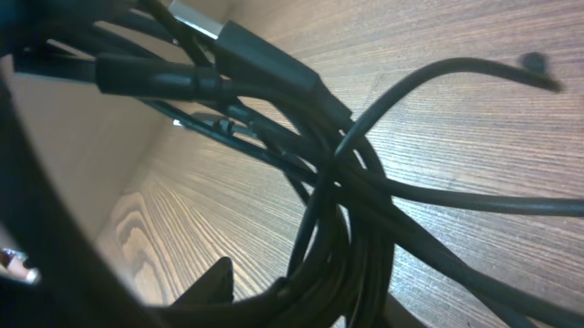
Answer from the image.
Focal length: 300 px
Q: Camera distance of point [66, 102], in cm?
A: 61.9 centimeters.
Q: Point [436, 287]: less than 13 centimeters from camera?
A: No.
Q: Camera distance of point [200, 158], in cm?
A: 49.3 centimeters.
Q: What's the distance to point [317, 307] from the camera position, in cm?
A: 8.1 centimeters.
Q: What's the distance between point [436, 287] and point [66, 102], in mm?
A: 743 millimeters.
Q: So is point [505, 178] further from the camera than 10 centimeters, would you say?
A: Yes.
